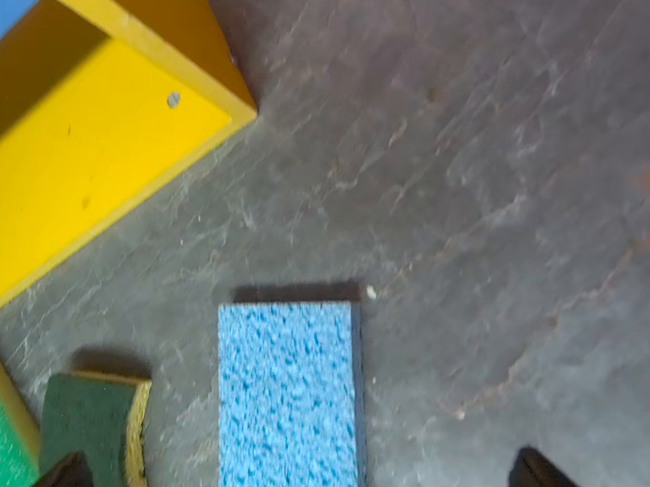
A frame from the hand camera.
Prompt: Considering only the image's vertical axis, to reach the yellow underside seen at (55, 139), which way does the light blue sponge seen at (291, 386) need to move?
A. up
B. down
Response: A.

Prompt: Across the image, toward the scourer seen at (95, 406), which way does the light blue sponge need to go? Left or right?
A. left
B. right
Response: A.

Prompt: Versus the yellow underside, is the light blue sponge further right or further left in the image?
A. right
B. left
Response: A.

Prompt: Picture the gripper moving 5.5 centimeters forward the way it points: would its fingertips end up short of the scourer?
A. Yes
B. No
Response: A.

